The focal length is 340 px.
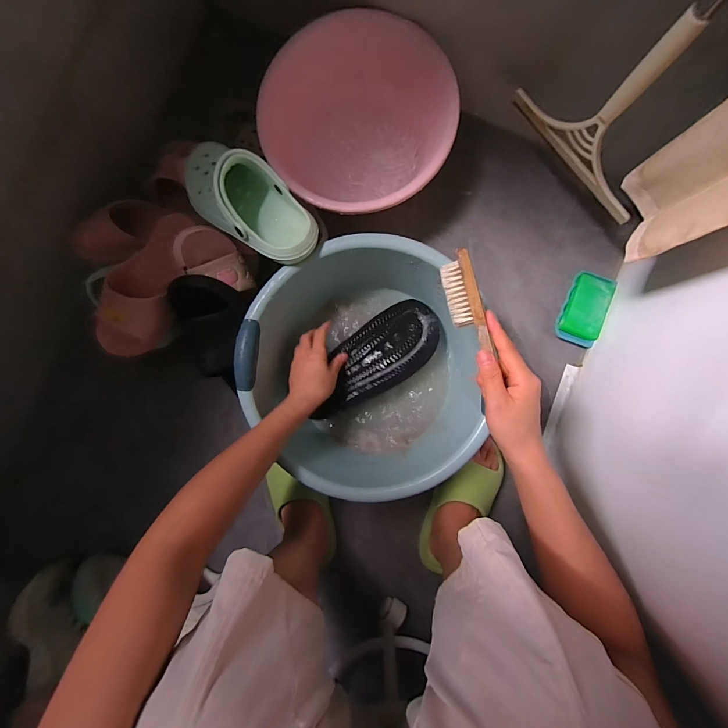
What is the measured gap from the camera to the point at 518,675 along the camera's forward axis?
21.2cm

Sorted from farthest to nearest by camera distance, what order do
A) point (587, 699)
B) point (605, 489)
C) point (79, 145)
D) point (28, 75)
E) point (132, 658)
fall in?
point (79, 145), point (28, 75), point (605, 489), point (132, 658), point (587, 699)

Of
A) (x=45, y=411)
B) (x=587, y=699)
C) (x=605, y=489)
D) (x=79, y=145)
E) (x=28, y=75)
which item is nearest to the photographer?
(x=587, y=699)

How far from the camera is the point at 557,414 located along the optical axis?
1.999 ft

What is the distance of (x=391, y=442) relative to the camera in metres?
0.590

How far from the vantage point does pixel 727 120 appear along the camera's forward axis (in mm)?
314

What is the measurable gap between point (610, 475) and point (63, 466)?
40.43 inches

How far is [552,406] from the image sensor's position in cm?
62.2

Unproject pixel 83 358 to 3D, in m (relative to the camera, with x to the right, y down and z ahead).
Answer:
(-0.600, -0.012, 0.718)

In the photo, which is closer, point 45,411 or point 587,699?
point 587,699

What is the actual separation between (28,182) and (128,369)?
33.0 centimetres

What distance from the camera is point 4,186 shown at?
48.4cm

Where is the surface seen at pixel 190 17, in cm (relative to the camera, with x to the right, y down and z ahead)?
(-29.9, -59.7, 57.8)

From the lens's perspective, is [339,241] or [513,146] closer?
[339,241]

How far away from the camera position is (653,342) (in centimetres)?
44.7

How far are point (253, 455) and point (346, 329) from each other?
29.8 cm

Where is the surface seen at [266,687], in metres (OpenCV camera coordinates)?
(-0.067, 0.222, 0.231)

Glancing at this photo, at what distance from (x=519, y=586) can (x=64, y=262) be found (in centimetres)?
81.5

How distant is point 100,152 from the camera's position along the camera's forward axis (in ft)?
1.916

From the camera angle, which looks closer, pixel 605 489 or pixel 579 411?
pixel 605 489

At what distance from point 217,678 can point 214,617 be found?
0.133 feet

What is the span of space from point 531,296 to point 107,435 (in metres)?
0.861

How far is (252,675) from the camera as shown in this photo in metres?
0.234
